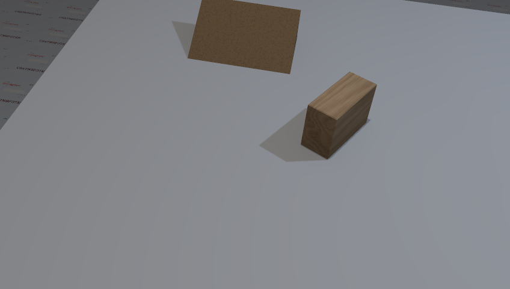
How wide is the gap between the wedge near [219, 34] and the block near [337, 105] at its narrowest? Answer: around 10.4cm
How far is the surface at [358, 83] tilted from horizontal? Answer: around 0 deg
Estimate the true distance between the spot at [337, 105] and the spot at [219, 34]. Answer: around 26.6cm
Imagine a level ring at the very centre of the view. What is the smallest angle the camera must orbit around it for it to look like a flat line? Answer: around 42 deg
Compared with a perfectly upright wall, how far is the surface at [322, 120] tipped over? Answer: around 0 deg
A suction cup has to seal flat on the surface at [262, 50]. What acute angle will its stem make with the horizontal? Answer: around 62 deg
